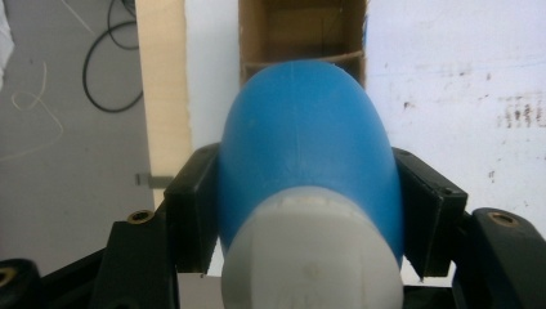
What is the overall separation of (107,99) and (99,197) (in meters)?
0.414

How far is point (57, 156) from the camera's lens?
46.41 inches

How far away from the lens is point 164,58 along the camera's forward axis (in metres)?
0.422

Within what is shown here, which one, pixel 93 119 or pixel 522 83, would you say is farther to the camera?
pixel 93 119

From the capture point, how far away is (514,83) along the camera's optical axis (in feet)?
1.137

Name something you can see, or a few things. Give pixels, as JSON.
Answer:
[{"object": "white cap", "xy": [309, 256]}]

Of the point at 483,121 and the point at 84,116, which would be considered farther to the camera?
the point at 84,116

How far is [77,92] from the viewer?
1.127 meters

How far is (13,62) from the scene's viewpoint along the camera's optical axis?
1.151 m

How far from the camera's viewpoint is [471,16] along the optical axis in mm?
344

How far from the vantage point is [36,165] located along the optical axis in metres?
1.199

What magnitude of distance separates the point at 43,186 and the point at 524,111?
5.214 ft

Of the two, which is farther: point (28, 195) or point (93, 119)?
point (28, 195)

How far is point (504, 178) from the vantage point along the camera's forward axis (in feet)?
1.191

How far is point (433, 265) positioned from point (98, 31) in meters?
1.341

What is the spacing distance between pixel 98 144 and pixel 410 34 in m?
1.195

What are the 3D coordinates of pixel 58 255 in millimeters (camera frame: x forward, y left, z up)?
(1262, 977, -459)

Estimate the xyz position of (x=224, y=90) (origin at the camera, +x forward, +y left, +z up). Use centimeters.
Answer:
(40.5, 7.0, 9.3)
